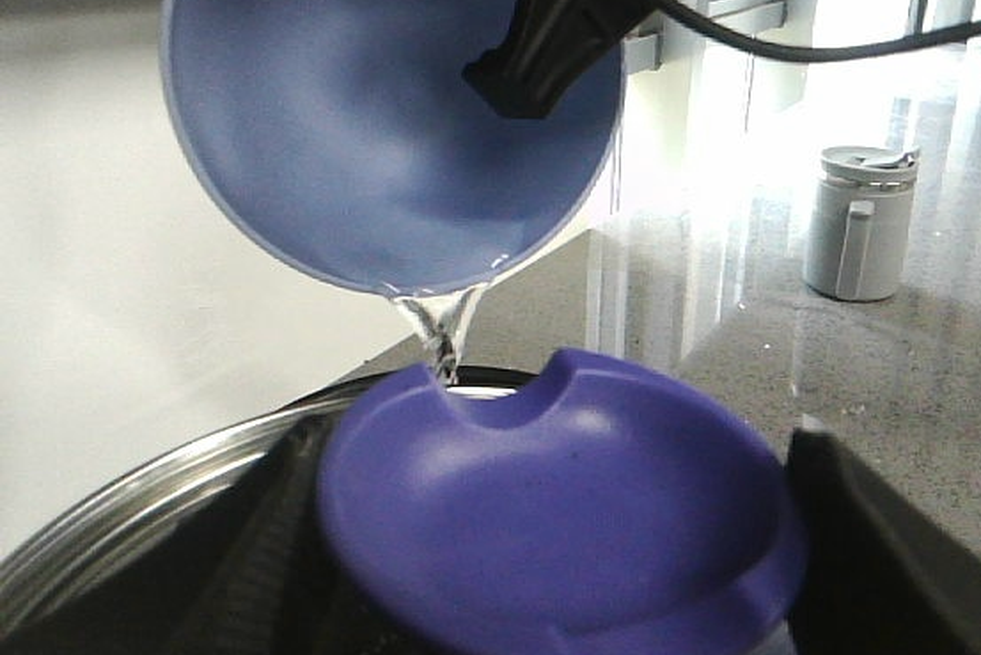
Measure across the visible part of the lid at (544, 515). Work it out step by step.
Real size ≈ 5.4 cm
Opposite edges: (323, 460), (801, 579)
Size in pixels = √((801 - 323)² + (579 - 460)²) = 493 px
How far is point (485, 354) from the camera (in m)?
0.686
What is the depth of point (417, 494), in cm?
11.3
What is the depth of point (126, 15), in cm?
44.3
